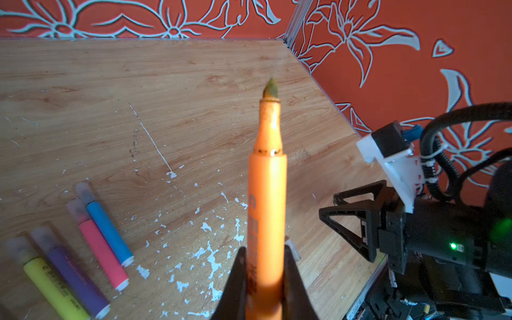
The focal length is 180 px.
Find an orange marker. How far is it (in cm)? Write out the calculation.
Pixel: (267, 159)
Opposite edges: (248, 198), (285, 200)
Span in the image = √((285 − 248)² + (200 − 198)²) = 37 px
Physical span ≈ 1.4 cm
Depth = focal length × physical span ÷ span in the image = 180 × 1.4 ÷ 37 = 6.8 cm
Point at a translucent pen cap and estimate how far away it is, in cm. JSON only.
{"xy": [82, 189], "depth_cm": 26.4}
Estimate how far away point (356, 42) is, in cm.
58.6
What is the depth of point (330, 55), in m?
0.665
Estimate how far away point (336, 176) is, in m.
0.463
